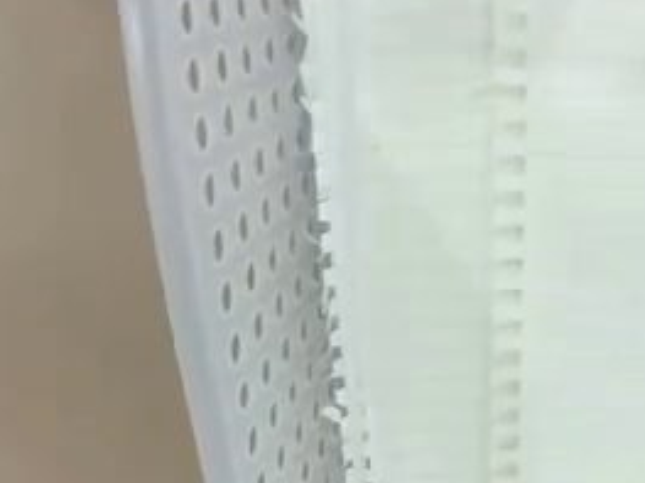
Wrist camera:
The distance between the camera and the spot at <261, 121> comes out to 20.6 centimetres.
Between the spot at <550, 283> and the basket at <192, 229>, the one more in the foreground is the basket at <192, 229>.
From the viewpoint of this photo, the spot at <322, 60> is 21.4 centimetres away.
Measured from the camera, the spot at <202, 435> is 18.9 centimetres away.
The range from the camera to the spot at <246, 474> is 19.9 centimetres.
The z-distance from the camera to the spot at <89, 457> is 30.2 centimetres.
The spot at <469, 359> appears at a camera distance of 23.3 centimetres.
